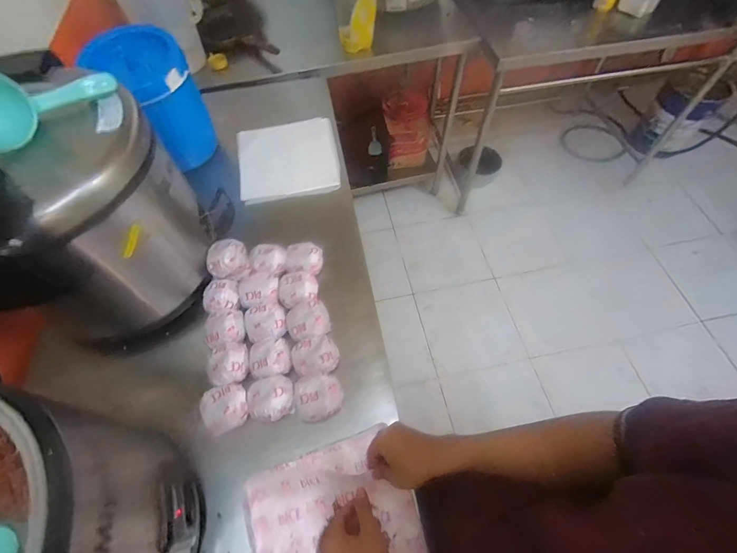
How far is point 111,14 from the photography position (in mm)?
1276

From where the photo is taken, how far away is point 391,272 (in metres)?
1.790

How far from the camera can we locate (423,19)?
1.463 metres

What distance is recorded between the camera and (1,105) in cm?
47.2

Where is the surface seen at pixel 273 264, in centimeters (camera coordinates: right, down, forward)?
(-20.2, -2.7, 76.5)

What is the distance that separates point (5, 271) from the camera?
55.8 cm

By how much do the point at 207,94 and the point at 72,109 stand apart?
688 millimetres

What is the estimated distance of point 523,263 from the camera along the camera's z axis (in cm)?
177.4

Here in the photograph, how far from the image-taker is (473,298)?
1.716 m

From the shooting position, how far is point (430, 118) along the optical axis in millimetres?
2031

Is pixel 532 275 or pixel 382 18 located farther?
pixel 532 275

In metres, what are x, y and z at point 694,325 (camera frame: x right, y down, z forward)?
(1.422, 0.213, 1.571)

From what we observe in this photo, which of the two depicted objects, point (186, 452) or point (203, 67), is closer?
point (186, 452)

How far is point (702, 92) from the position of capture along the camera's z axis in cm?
175.4

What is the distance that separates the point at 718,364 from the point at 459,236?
49.46 inches

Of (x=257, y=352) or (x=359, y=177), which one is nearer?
(x=257, y=352)

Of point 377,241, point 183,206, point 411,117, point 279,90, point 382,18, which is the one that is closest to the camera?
point 183,206

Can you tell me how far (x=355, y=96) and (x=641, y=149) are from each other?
1.742 metres

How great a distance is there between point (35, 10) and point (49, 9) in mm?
58

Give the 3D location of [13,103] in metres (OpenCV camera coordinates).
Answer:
(-0.472, -0.230, 0.479)

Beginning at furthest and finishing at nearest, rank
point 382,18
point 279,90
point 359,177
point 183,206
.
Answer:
point 359,177
point 382,18
point 279,90
point 183,206

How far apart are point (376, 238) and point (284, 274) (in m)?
1.149

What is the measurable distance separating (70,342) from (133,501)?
0.351m
